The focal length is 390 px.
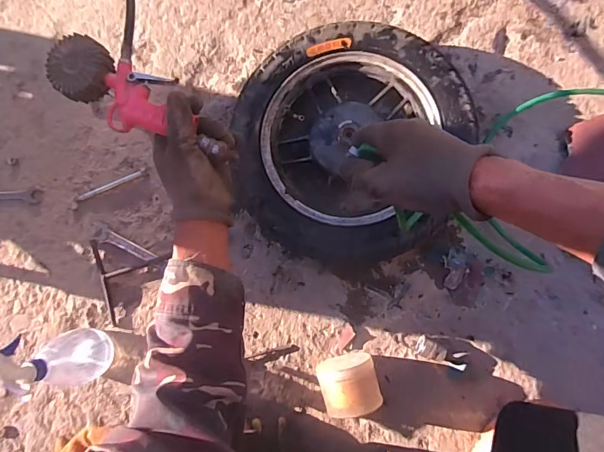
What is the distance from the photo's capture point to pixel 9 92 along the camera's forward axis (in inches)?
28.02

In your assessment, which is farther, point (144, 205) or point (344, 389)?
point (144, 205)

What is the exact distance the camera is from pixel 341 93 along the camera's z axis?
26.04 inches

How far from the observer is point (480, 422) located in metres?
0.588

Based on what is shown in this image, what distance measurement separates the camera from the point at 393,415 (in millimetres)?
602

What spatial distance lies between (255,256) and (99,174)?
0.331 m

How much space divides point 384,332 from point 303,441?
0.227 meters

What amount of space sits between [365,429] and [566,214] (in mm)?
463

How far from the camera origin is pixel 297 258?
64.1 cm

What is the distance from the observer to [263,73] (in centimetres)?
61.0

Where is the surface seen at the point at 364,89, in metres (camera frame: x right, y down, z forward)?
(0.101, -0.224, 0.647)

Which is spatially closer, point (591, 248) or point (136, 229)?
point (591, 248)

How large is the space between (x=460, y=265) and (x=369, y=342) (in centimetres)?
18.5

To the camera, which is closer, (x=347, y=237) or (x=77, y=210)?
(x=347, y=237)

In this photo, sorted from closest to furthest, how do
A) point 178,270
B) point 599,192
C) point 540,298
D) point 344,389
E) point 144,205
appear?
point 599,192
point 178,270
point 344,389
point 540,298
point 144,205

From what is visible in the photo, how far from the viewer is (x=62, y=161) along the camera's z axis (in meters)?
0.691

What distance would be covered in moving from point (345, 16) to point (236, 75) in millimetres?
212

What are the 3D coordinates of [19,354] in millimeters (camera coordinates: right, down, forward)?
(-492, 224, 645)

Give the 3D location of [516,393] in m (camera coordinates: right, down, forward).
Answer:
(0.313, 0.248, 0.593)

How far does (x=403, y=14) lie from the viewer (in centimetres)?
66.4

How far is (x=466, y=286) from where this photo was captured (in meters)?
0.613

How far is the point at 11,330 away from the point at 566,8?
1073mm

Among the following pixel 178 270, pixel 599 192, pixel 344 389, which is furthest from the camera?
pixel 344 389
